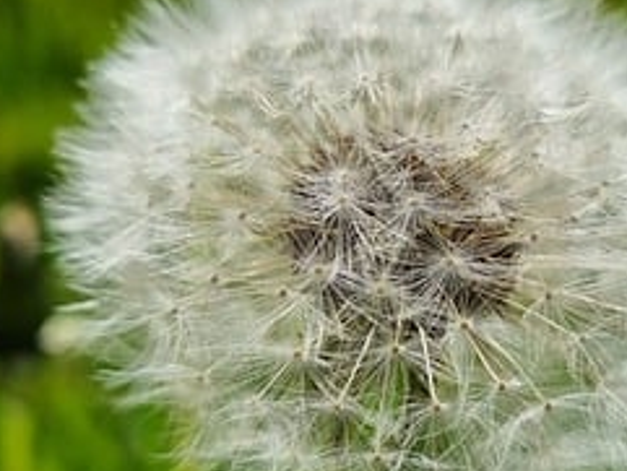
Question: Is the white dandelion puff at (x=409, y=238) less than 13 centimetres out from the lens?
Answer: No

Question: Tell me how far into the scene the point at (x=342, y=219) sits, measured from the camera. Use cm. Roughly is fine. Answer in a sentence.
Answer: The camera sees the point at (x=342, y=219) at a depth of 21 centimetres.

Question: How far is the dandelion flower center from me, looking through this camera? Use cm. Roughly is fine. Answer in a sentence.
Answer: By my estimate, the dandelion flower center is 20 centimetres from the camera.

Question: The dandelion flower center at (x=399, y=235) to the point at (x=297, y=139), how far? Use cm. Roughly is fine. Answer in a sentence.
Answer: The distance separating the dandelion flower center at (x=399, y=235) and the point at (x=297, y=139) is roughly 1 centimetre.

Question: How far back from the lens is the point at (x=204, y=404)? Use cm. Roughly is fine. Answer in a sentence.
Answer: The estimated depth of the point at (x=204, y=404) from the camera is 21 centimetres.

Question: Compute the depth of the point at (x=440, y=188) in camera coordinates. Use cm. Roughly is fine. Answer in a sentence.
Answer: In this image, the depth of the point at (x=440, y=188) is roughly 21 centimetres.

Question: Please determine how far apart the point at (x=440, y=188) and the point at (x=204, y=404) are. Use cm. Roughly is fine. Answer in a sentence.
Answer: Going straight from the point at (x=440, y=188) to the point at (x=204, y=404) covers 2 centimetres.

